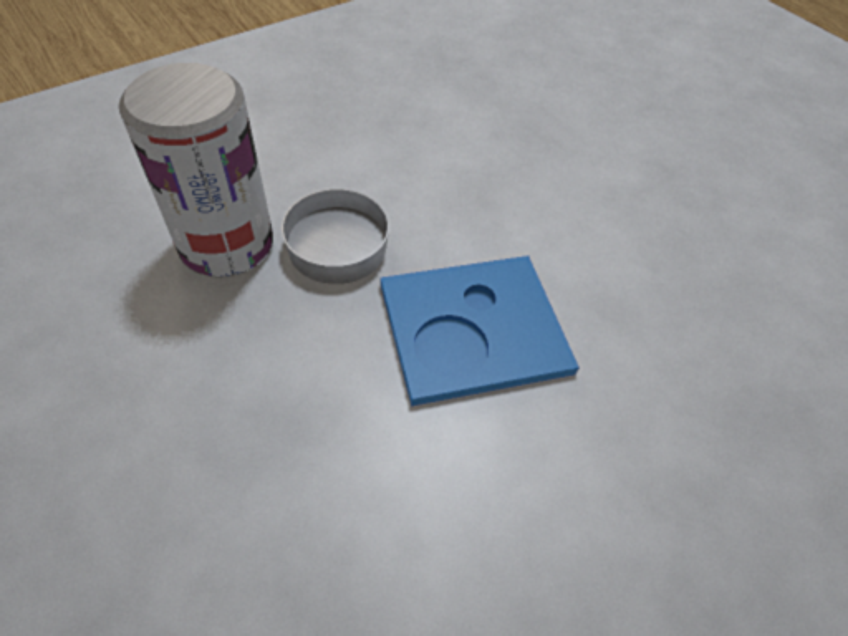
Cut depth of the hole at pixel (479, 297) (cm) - 0.7 cm
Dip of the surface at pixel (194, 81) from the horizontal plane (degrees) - 0 degrees
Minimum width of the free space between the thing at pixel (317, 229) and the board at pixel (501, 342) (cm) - 1.1 cm
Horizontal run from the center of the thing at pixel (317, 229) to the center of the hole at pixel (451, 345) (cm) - 11.8 cm
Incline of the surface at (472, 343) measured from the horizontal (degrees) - 1 degree
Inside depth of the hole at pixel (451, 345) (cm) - 0.5 cm
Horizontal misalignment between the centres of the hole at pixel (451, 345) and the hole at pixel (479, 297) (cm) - 4.4 cm
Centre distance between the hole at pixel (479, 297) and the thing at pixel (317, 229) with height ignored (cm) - 11.1 cm
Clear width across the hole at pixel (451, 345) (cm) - 4.8 cm
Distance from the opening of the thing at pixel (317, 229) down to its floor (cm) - 1.6 cm
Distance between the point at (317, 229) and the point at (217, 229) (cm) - 8.2 cm
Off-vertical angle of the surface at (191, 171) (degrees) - 0 degrees
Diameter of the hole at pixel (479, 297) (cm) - 2.2 cm
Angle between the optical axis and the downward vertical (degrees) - 36 degrees
